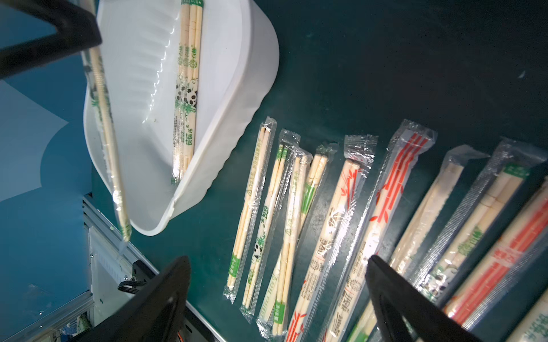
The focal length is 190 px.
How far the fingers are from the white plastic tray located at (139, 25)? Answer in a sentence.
The gap between the jaw tips and the white plastic tray is about 25.6 centimetres.
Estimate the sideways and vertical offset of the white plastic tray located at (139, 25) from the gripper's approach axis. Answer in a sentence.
Aligning the claw with the white plastic tray located at (139, 25) in the gripper's own frame takes 14.3 centimetres left and 11.8 centimetres up.
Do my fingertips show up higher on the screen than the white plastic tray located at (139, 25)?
No.
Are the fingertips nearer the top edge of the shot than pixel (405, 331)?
Yes.
